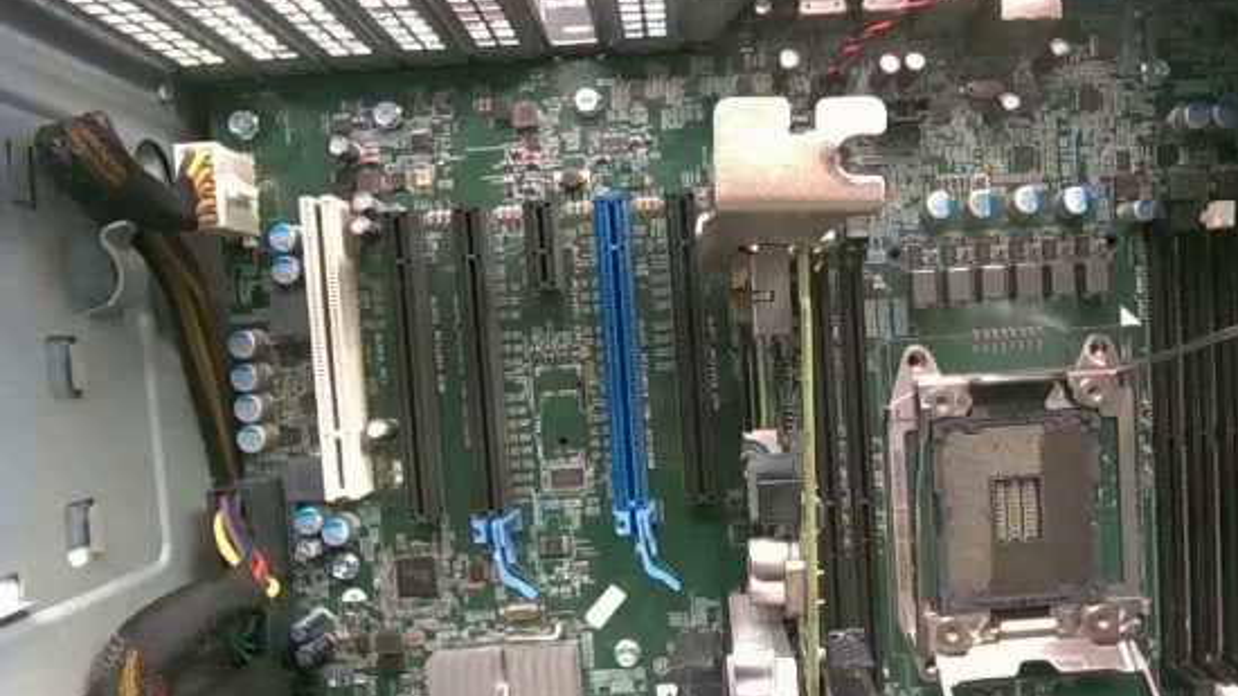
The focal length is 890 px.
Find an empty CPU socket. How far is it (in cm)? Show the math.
Pixel: (1007, 503)
Edges: (1006, 375), (1023, 663)
Size in the image = sqrt((1023 - 1006)**2 + (663 - 375)**2) = 289 px
Actual size ~ 8.6 cm
Distance from the camera = focal length * actual size / size in the image = 890 * 8.6 / 289 = 26.5 cm
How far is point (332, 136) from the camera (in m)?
0.26
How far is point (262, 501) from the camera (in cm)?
24.8
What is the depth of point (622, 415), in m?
0.26
